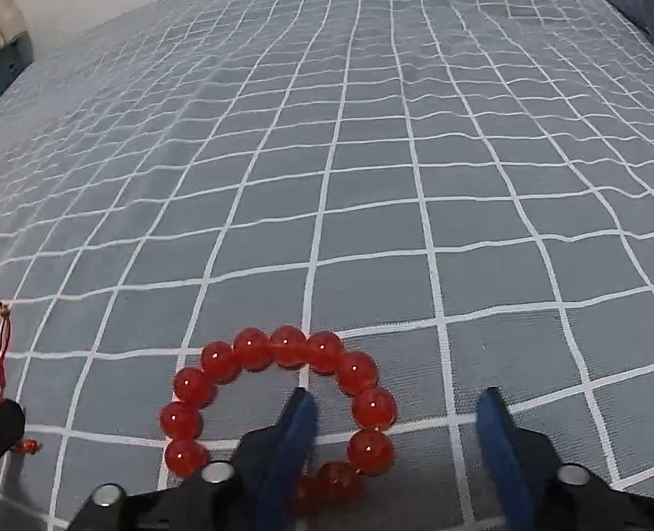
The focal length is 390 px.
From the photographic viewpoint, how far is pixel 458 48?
373mm

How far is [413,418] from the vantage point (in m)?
0.111

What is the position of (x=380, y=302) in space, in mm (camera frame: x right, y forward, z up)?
(20, 145, -14)

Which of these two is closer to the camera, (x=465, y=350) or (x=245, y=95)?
(x=465, y=350)

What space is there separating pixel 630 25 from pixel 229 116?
2.310ft

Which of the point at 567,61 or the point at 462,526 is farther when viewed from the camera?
the point at 567,61

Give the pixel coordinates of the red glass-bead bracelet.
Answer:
(238, 358)

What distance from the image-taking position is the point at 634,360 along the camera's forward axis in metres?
0.106

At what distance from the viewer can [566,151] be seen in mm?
214

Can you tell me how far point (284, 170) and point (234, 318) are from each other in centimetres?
10.7

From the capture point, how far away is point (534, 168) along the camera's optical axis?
0.202m

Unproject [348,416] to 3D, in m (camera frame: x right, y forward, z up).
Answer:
(0.006, 0.116, -0.047)

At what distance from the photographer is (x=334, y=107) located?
28.5 cm

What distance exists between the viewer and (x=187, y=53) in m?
0.500

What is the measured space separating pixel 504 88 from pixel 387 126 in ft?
0.434

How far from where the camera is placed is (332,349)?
0.417 feet

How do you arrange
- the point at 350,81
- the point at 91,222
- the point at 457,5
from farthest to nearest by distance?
the point at 457,5, the point at 350,81, the point at 91,222

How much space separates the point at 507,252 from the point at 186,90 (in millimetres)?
365
